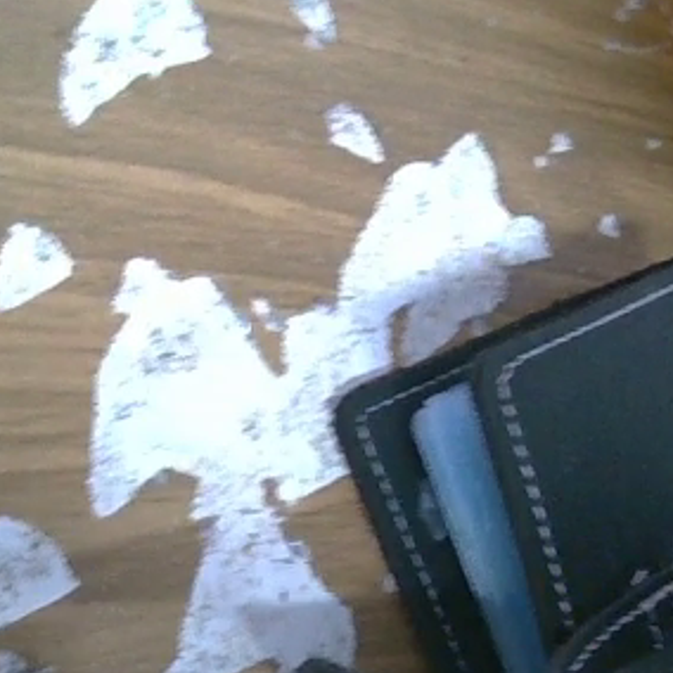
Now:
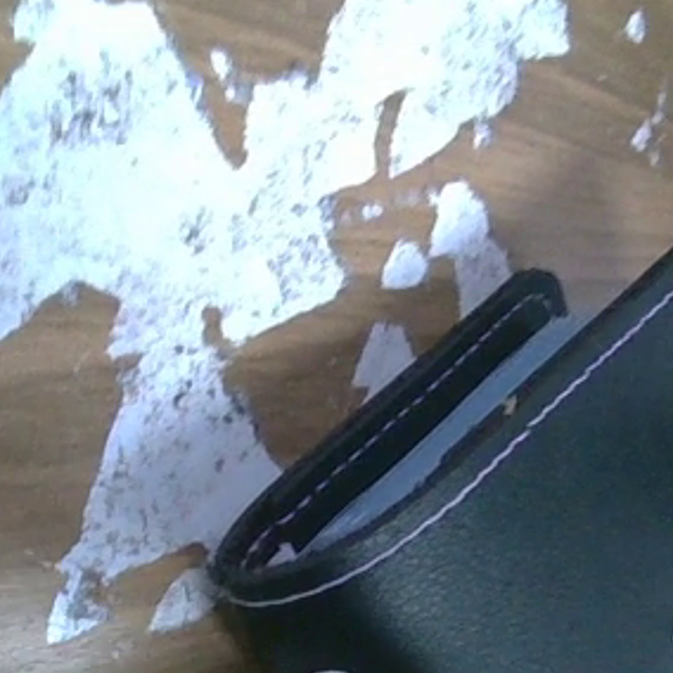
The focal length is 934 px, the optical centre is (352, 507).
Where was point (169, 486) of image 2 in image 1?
[244, 615]
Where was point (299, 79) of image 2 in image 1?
[322, 308]
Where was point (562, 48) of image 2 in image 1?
[544, 253]
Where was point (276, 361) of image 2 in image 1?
[323, 514]
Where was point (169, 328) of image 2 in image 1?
[236, 496]
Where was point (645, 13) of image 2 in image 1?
[616, 214]
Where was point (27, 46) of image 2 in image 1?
[124, 316]
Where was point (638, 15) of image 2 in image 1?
[610, 217]
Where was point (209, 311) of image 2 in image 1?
[267, 481]
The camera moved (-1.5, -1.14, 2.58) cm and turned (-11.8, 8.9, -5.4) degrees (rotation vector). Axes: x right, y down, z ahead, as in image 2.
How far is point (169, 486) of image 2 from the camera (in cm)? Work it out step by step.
In image 1: (244, 615)
Lens distortion: small
With the camera's turn undone = (244, 615) rotated by (11.8, -8.9, 5.4) degrees = (92, 404)
Disparity in y = 404 - 486 = -82 px
Pixels from centre = 404 - 507 = -103 px
Depth = (focal length × move down - pixels from centre × move ahead) / disparity = (934 × (-1.14) - (-103) × 2.58) / (-82) = (-1064.76 - (-265.74)) / (-82) = -799.02 / (-82) = 9.7 cm
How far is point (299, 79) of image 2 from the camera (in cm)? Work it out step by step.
In image 1: (322, 308)
Lens distortion: small
With the camera's turn undone = (322, 308) rotated by (11.8, -8.9, 5.4) degrees = (198, 80)
Disparity in x = 198 - 299 = -101 px
Pixels from centre = 198 - 352 = -154 px
Depth = (focal length × move right - pixels from centre × move ahead) / disparity = (934 × (-1.5) - (-154) × 2.58) / (-101) = (-1401 - (-397.32)) / (-101) = -1003.68 / (-101) = 9.9 cm
